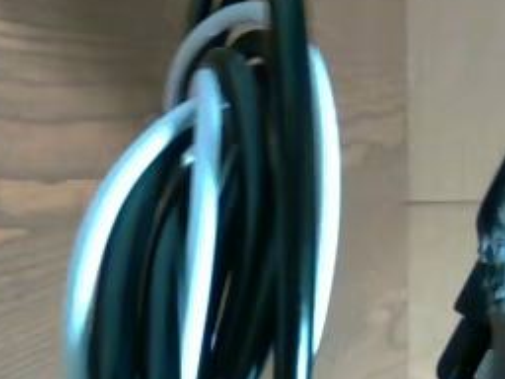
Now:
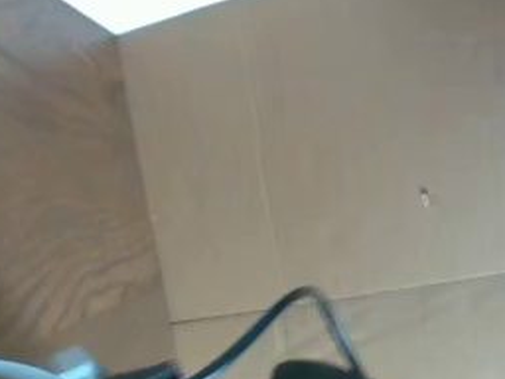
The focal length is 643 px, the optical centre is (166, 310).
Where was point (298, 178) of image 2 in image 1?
out of view
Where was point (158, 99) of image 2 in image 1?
out of view
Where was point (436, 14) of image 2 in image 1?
out of view
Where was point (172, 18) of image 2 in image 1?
out of view
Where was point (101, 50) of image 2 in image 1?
out of view
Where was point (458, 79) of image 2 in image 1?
out of view
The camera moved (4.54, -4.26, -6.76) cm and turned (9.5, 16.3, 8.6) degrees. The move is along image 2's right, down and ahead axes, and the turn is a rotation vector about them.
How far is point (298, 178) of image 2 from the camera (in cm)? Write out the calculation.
In image 1: out of view, so can't triangulate
Estimated depth ≈ 85.8 cm
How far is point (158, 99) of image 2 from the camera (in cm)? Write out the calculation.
In image 1: out of view, so can't triangulate
Estimated depth ≈ 89.5 cm
